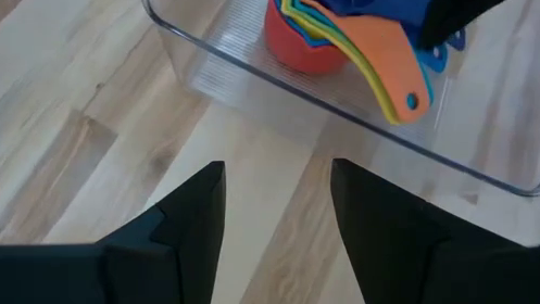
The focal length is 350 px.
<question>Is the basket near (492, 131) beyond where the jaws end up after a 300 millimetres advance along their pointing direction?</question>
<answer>No</answer>
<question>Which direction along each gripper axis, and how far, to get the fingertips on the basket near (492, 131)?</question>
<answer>20.2 centimetres right, 6.1 centimetres down and 18.2 centimetres forward</answer>
